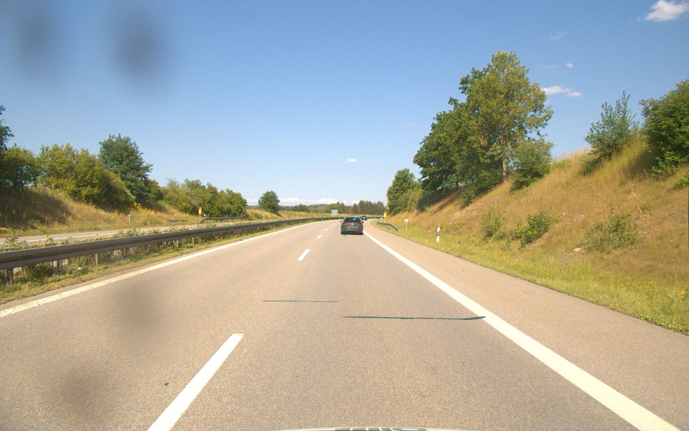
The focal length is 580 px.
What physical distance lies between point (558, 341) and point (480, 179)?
48.9m

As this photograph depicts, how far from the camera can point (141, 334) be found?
7088 mm

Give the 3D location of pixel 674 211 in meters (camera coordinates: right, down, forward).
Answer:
(10.85, -0.03, 19.41)

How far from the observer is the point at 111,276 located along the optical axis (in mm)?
12783

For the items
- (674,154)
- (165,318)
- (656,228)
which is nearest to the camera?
(165,318)

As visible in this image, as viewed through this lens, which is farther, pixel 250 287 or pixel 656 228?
pixel 656 228

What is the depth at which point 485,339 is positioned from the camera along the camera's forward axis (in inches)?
286

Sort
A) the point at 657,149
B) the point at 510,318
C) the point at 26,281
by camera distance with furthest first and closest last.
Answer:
the point at 657,149
the point at 26,281
the point at 510,318

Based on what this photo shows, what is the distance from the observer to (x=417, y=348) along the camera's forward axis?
6697 millimetres

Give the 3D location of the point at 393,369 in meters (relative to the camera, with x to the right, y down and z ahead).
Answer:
(0.43, 1.47, 5.71)

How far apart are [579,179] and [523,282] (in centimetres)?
2104

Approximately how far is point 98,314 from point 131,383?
3.73 metres

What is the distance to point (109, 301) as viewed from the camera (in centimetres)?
958

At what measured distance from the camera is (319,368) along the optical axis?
229 inches

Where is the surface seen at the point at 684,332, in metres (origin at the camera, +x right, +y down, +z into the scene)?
(4.58, 1.57, 7.94)

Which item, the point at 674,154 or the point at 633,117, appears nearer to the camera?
the point at 674,154

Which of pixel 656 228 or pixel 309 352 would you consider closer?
pixel 309 352

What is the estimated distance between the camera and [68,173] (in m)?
57.3

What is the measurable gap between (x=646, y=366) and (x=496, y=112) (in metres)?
46.7

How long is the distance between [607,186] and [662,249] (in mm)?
11480

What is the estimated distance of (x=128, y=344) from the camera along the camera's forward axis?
255 inches

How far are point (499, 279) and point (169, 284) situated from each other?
25.8ft

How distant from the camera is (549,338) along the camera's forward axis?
7365 mm
